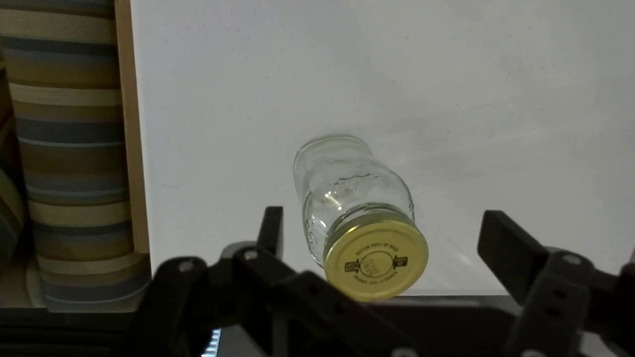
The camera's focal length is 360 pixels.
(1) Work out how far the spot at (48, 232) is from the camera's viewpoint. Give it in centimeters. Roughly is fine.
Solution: 43 cm.
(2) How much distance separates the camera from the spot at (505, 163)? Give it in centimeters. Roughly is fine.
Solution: 41 cm.
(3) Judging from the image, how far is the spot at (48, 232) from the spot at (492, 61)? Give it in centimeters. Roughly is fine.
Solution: 53 cm.
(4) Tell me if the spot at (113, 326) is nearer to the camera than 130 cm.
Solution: Yes.
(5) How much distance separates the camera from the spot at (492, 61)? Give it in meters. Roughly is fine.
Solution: 0.37 m.
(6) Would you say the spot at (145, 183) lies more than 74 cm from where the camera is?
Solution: No.
